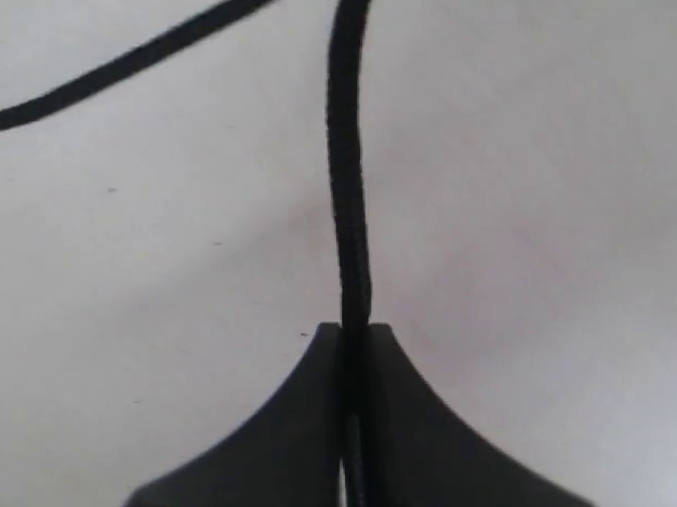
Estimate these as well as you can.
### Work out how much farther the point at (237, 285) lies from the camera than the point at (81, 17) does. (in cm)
3.9 cm.

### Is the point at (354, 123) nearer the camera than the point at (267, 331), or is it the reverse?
The point at (354, 123).

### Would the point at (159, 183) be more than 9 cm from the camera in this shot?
Yes.

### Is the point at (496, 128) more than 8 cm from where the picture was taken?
Yes.

